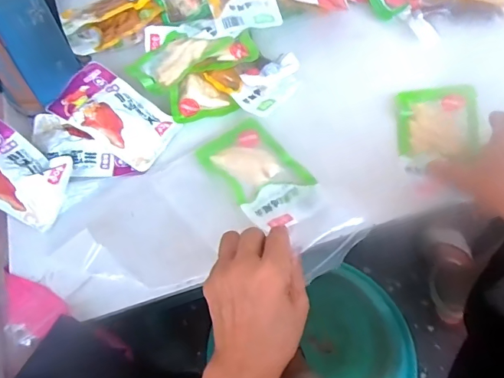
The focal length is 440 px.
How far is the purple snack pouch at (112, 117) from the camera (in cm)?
49.6
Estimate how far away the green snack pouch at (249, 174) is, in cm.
45.8
